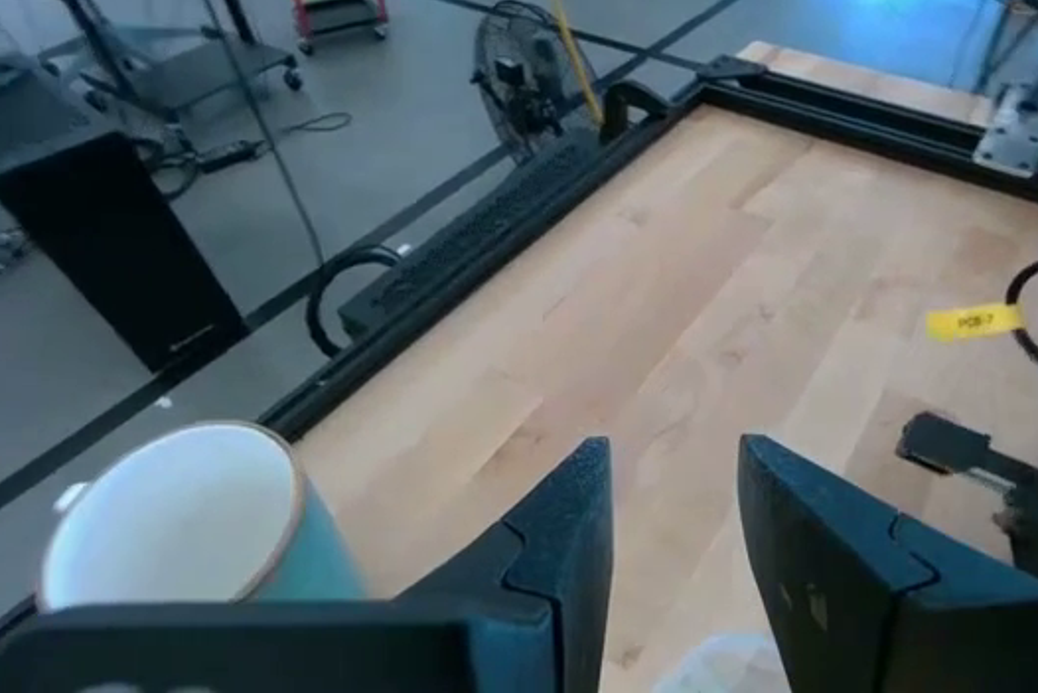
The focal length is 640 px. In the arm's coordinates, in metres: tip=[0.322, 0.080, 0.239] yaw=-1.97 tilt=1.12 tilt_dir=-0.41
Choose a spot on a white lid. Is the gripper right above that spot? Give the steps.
White lid: at (174, 526)
Spot straight below the gripper: below the image
Error right in the image ≈ -0.179 m
Error up in the image ≈ 0.060 m
Image right, in the arm's axes = (cos(yaw), sin(yaw)) = (cos(-1.97), sin(-1.97)) = (-0.389, -0.921)
Image up, in the arm's axes = (-sin(yaw), cos(yaw)) = (0.921, -0.389)
Move = error right × image right + error up × image up = -0.179 × (-0.389, -0.921) + 0.060 × (0.921, -0.389) = (0.125, 0.142) m
Goal = tip + move = (0.322, 0.080) + (0.125, 0.142) = (0.447, 0.222) m
Length of the move = √(0.125² + 0.142²) = 0.189 m
Lined up (within 0.02 m)? 0.189 ≥ 0.02, so no
